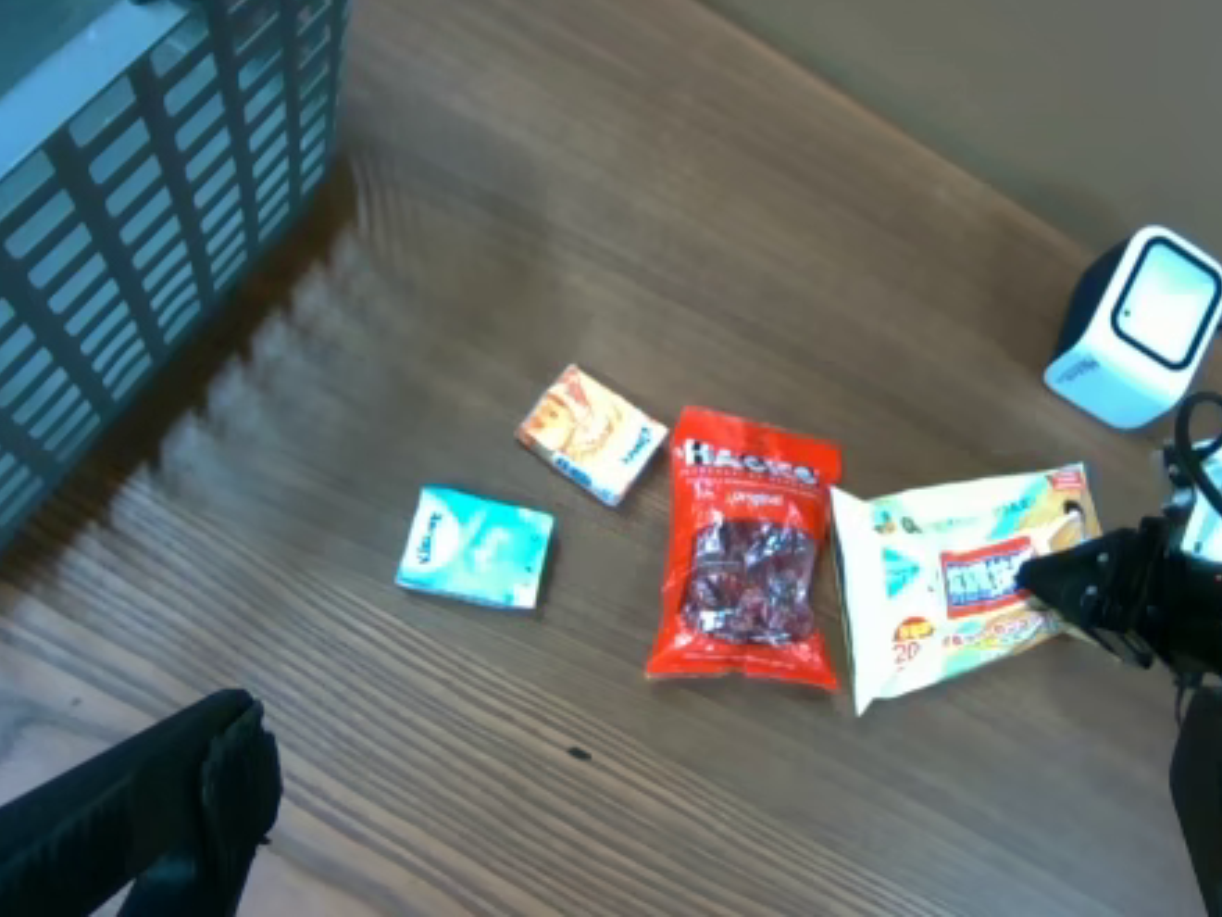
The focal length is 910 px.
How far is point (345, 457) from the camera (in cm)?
50.5
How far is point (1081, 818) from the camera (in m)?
0.573
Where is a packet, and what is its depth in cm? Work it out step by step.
Position in the image: (937, 543)
Edge pixels: (961, 485), (980, 665)
Size in pixels = sqrt((980 - 961)^2 + (665 - 485)^2) = 181 px
Physical size: about 11.5 cm
Depth = focal length * physical size / size in pixels = 910 * 11.5 / 181 = 57.8 cm
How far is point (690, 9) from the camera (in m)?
0.691
